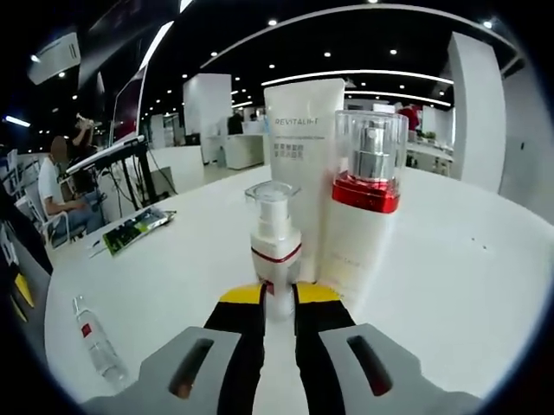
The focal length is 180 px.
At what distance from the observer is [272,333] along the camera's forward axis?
5.08 inches

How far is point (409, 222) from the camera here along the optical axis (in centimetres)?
27.2

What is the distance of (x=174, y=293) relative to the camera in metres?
0.16

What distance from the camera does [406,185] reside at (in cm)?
45.4

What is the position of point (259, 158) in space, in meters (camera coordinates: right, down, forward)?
(-0.410, -0.969, 3.813)

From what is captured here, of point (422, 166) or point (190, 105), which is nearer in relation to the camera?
point (422, 166)

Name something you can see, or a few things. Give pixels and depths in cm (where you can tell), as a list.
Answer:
- tall white tube [303,130]: 10.4 cm
- person [55,189]
- small white pump bottle [275,237]: 10.3 cm
- green packet [134,229]: 28.0 cm
- red label [86,330]

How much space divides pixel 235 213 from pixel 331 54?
427.7cm

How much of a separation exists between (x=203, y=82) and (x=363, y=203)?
4728 mm

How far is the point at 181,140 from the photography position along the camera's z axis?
4.61 m

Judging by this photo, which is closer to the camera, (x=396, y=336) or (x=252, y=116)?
(x=396, y=336)

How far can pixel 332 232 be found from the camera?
99 millimetres

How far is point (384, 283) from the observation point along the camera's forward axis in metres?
0.17

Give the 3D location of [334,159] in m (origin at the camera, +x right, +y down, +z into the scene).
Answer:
(0.032, -0.025, 0.099)

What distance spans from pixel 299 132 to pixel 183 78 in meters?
5.29

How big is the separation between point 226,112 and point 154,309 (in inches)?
182.58

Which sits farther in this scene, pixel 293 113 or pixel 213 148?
pixel 213 148

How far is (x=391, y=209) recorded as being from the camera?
77 millimetres
